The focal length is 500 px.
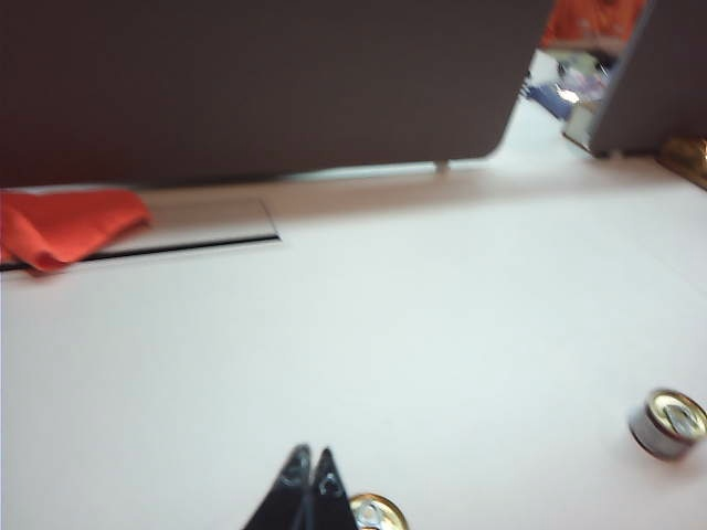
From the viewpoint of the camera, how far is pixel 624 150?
99.2 centimetres

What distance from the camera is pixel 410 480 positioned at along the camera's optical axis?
15.79 inches

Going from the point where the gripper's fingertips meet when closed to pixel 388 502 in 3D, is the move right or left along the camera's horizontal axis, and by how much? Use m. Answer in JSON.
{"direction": "right", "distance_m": 0.027}

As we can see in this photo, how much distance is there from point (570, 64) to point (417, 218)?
1.014m

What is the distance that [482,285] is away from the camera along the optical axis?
2.021 ft

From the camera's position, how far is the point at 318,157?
2.373ft

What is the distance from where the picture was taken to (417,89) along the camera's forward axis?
2.320 ft

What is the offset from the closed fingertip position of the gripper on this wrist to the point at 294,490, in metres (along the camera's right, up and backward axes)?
(-0.002, 0.000, 0.011)

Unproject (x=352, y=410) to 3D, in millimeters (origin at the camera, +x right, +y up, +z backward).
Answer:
(-9, -128, -445)

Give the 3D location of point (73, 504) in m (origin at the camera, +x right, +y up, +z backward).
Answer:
(-0.202, -0.166, -0.350)

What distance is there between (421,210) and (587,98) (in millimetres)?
544

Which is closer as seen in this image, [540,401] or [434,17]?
[540,401]

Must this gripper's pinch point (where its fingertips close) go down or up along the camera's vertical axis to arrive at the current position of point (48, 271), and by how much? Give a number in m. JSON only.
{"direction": "up", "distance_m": 0.033}

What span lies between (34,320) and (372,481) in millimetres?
345

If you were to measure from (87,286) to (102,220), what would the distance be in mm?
94

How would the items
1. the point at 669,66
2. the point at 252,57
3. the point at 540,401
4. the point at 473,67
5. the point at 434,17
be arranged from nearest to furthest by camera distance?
1. the point at 540,401
2. the point at 252,57
3. the point at 434,17
4. the point at 473,67
5. the point at 669,66

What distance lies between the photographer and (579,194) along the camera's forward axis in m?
0.853

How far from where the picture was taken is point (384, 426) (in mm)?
436

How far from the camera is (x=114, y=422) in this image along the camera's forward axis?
1.322 ft

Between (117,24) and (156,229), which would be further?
(156,229)

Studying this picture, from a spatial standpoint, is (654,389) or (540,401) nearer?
(540,401)

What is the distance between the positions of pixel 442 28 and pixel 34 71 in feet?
1.563

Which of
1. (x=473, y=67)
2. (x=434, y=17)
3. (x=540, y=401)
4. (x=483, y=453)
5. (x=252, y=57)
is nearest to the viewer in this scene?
(x=483, y=453)

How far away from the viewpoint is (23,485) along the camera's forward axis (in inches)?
13.95

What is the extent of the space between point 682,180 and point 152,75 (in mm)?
940

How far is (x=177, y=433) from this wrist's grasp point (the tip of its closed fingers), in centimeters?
35.2

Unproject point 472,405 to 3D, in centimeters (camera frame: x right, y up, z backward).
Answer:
(10.2, -13.0, -46.9)
